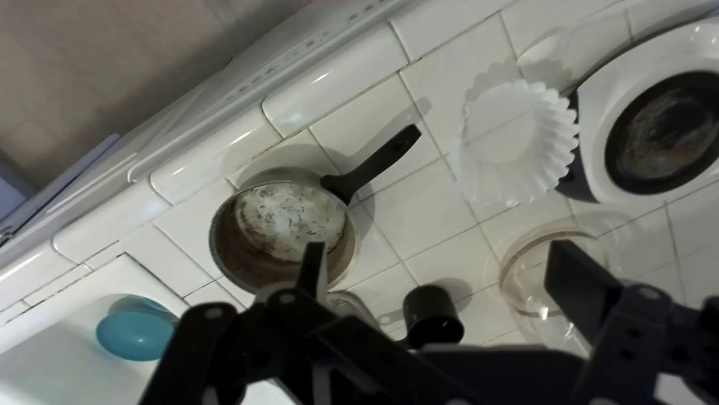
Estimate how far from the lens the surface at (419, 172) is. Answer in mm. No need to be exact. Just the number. 481
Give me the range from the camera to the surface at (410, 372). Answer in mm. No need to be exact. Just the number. 80
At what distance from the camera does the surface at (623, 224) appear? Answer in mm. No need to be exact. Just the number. 550
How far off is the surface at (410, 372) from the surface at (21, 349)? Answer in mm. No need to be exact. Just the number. 879
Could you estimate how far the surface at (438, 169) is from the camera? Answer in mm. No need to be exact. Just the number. 481
